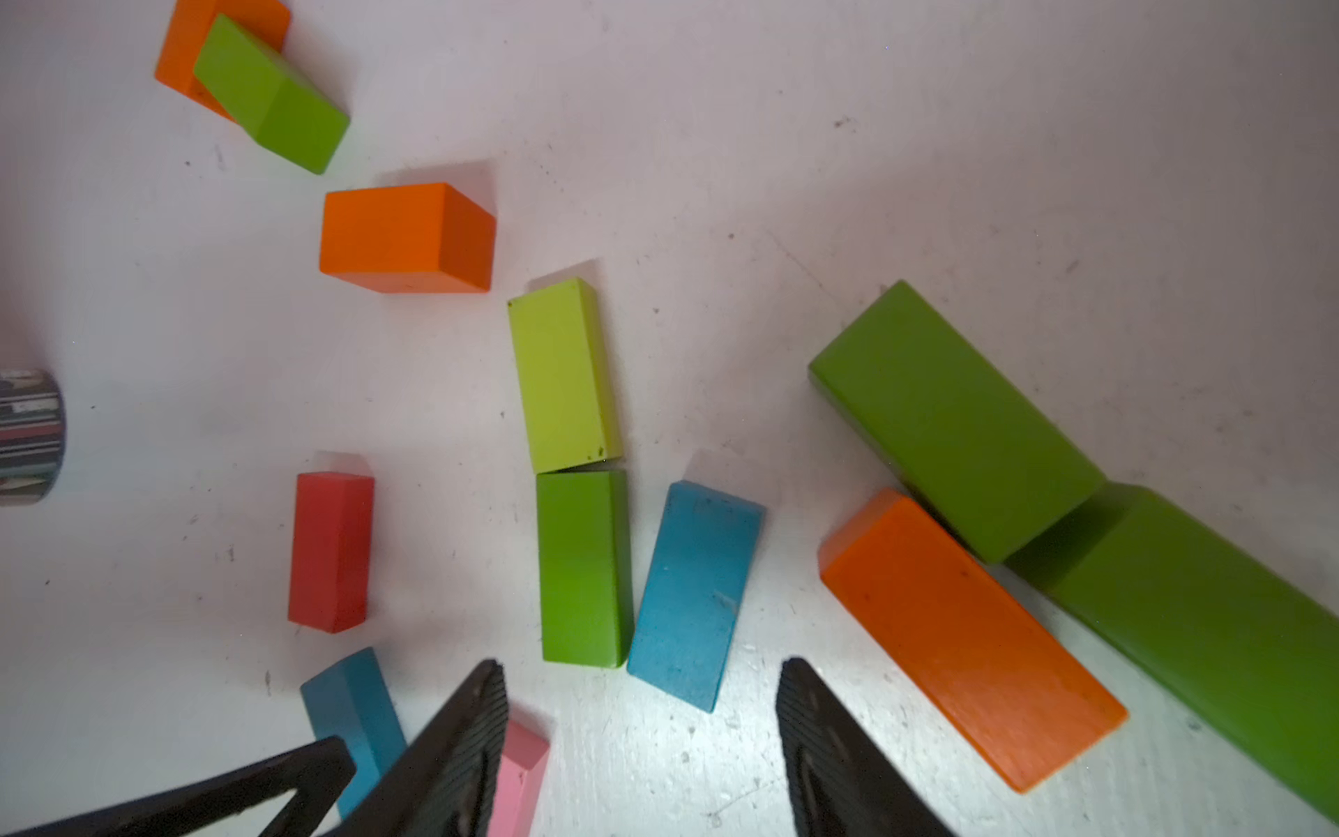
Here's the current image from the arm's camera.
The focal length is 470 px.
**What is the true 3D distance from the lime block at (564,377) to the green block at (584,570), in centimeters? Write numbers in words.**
Six centimetres

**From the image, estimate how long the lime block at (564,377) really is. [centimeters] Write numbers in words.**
Six centimetres

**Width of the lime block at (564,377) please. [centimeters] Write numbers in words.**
Three centimetres

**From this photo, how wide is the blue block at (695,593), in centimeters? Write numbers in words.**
Three centimetres

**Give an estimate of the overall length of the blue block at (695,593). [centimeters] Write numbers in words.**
Six centimetres

